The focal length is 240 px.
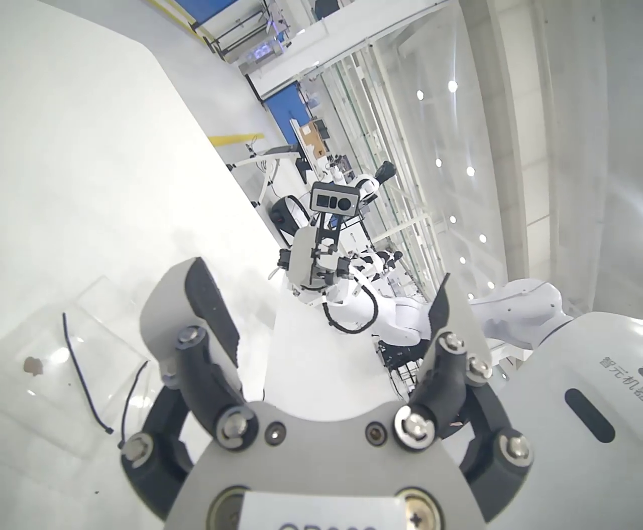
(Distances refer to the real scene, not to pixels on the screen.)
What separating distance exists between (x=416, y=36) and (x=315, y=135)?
135.73 inches

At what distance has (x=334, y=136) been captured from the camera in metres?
5.41

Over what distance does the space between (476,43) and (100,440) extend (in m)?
5.04

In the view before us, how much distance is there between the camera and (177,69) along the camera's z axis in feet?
7.09

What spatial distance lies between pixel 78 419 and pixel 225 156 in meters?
2.63

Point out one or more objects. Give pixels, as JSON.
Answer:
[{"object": "loose ties", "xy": [81, 375]}, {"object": "clear sheet", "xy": [97, 321]}]

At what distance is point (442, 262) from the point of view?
19.877 ft

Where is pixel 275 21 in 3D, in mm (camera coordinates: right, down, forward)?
(-903, -4189, 3876)

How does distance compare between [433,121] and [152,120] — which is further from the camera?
[433,121]

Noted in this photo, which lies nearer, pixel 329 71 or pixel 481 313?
pixel 481 313

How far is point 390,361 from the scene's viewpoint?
15.397ft

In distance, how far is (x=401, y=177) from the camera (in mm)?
5557

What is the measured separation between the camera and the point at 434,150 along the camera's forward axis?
510.4cm

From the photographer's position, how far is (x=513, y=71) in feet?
9.24

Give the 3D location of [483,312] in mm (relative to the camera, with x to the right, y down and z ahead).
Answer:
(336, 103, 511)

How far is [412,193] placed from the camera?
563.6 centimetres

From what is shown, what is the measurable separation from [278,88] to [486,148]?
419.9 centimetres
